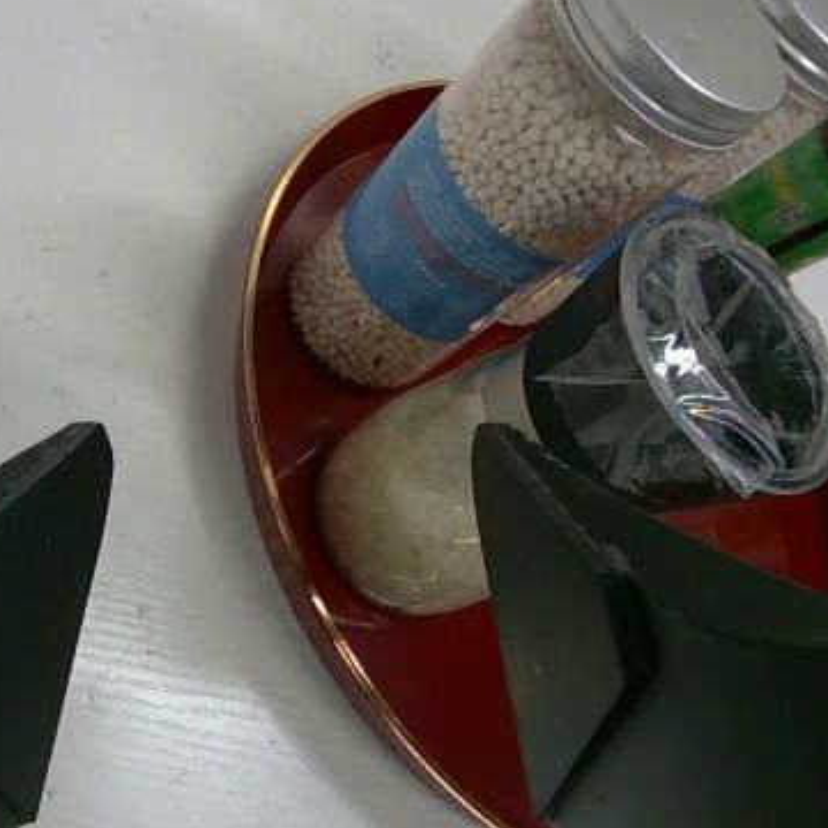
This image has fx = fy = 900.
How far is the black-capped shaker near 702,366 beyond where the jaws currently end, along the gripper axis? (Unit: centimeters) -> 2.1 cm.
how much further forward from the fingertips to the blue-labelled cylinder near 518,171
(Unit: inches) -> 3.3 in.
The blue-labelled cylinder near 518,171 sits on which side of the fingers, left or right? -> Right.
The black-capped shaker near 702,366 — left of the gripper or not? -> Nope.
